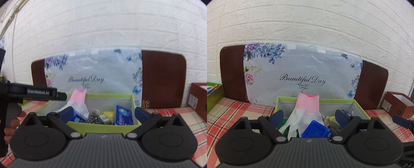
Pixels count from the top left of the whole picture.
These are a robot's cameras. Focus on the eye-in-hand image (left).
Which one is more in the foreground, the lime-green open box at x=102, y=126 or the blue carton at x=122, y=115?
The lime-green open box is closer.

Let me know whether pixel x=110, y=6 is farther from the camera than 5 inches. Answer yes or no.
Yes.

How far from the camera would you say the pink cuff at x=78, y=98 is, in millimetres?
Maybe 304 millimetres.

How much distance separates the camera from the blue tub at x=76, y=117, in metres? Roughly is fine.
It's 0.23 metres away.

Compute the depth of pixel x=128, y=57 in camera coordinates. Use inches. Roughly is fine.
It's roughly 13 inches from the lens.

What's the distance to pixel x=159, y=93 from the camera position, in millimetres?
Its depth is about 341 millimetres.

